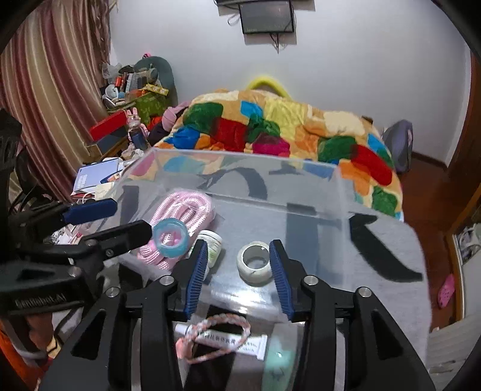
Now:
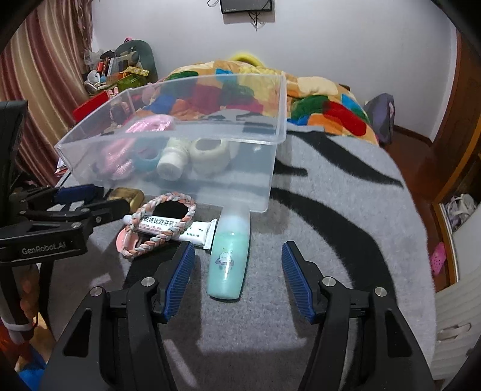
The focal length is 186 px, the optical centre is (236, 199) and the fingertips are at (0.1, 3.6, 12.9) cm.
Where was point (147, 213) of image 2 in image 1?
[203, 330]
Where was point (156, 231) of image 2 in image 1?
[213, 345]
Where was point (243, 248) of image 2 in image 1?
[291, 364]
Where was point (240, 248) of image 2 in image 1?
[288, 364]
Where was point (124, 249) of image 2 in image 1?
[184, 357]
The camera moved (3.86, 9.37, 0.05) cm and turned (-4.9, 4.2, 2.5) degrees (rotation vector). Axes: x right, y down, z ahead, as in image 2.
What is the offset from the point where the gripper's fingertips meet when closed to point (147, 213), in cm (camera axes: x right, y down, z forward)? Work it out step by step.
Match in image 1: (203, 330)
Lens distortion: too large to triangulate
Depth by eye ≈ 13.9 cm
Right of the camera ≈ -7.2 cm
Down from the camera ≈ 1.1 cm
From the fingertips = (right, down, depth) - fingertips = (-7.2, 1.1, 13.9) - (0.1, 3.6, 12.9) = (-7.3, -2.5, 1.0) cm
If I closed now, would that point be between the fingertips? no
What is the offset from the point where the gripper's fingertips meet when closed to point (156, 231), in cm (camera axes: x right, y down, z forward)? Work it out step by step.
Match in image 1: (213, 345)
Lens distortion: too large to triangulate
Depth by eye ≈ 13.2 cm
Right of the camera ≈ -6.1 cm
Down from the camera ≈ 2.4 cm
From the fingertips = (right, down, depth) - fingertips = (-6.1, 2.4, 13.2) - (0.1, 3.6, 12.9) = (-6.2, -1.2, 0.3) cm
If I closed now, would that point be between the fingertips? no
